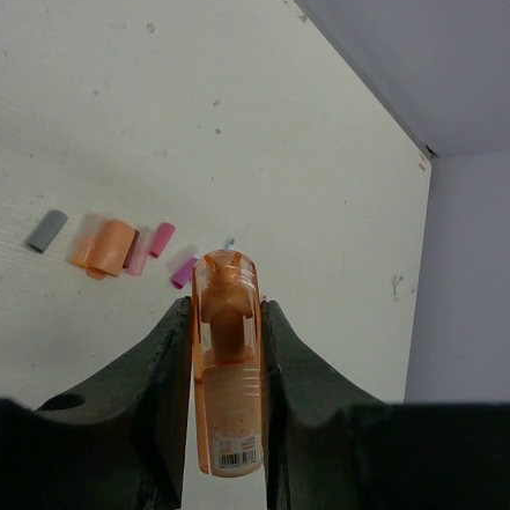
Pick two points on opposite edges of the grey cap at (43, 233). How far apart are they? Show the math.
Physical size ≈ 3.2 cm
Endpoints: (33, 248), (61, 210)
Apparent size = √((61 − 33)² + (248 − 210)²) = 47 px
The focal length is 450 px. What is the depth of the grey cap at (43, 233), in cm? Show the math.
Depth = focal length × physical size ÷ apparent size = 450 × 3.2 ÷ 47 = 30.6 cm
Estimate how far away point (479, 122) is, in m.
0.769
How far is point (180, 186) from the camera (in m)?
0.403
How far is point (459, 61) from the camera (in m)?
0.637
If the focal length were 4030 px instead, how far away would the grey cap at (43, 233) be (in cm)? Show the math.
Depth = focal length × physical size ÷ apparent size = 4030 × 3.2 ÷ 47 = 274.4 cm
